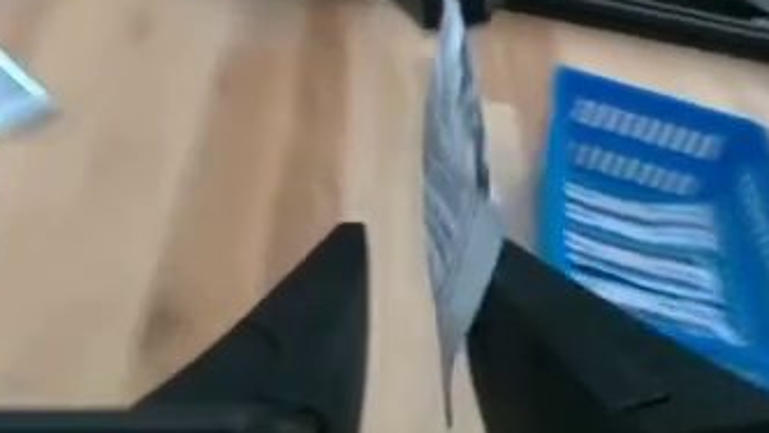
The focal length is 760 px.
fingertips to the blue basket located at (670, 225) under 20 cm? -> No.
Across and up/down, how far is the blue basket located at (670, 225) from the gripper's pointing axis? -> Right by 15.6 cm, down by 12.8 cm.
